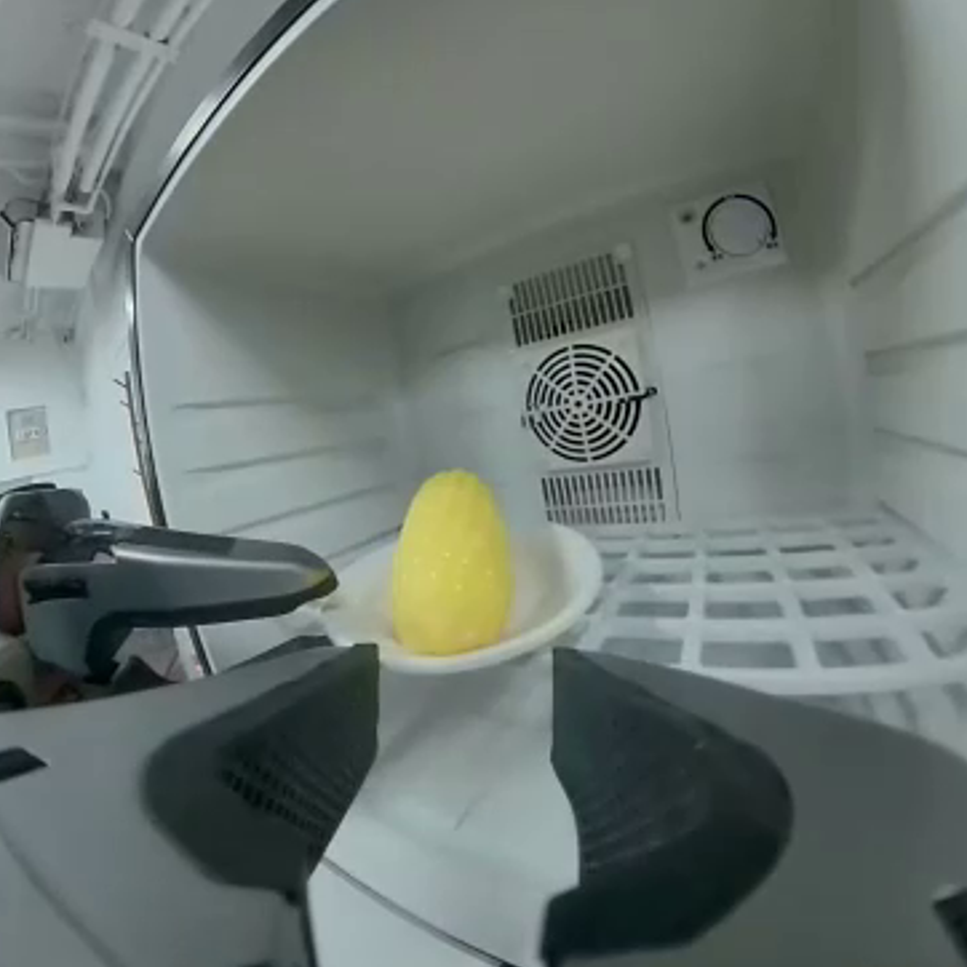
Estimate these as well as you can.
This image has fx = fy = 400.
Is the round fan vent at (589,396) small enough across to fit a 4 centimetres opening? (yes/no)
no
